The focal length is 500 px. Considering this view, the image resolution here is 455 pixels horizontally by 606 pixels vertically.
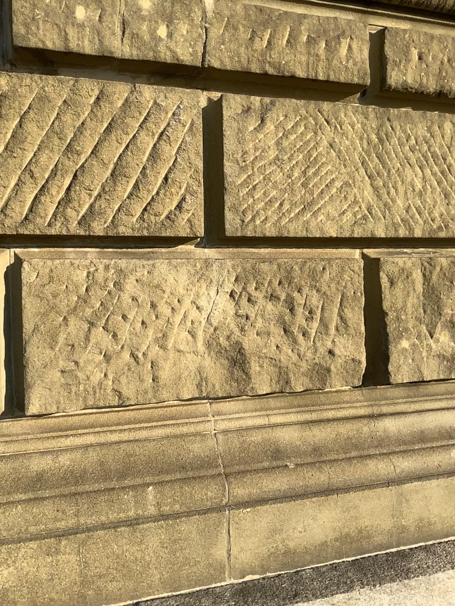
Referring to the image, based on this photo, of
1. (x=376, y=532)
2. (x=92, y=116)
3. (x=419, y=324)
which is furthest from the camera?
(x=419, y=324)

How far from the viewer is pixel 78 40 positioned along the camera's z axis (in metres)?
1.42

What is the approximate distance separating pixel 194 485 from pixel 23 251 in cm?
85

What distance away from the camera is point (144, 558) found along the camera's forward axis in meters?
1.42

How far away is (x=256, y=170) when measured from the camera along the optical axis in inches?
62.5

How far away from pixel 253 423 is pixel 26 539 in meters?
0.74

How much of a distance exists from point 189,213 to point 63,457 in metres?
0.81

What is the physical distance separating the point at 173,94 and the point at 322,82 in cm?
54

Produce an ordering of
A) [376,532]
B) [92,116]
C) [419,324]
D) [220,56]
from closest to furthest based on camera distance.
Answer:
[92,116]
[220,56]
[376,532]
[419,324]

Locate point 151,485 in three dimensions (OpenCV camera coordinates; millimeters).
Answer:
(-215, 542, 1444)

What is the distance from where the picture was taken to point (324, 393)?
5.83 feet

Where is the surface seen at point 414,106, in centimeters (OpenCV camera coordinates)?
(67, -67, 178)

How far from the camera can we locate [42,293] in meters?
1.43

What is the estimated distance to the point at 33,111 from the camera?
1.39 m

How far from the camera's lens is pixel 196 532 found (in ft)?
4.82

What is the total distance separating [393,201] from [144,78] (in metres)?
0.91

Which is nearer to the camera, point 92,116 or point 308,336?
point 92,116

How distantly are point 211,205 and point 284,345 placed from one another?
1.67 ft

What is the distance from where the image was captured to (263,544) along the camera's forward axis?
1.53 metres

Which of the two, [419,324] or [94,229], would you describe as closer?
[94,229]

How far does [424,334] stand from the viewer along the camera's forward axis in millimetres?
1771

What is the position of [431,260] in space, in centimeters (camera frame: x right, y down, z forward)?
(73, -13, 178)
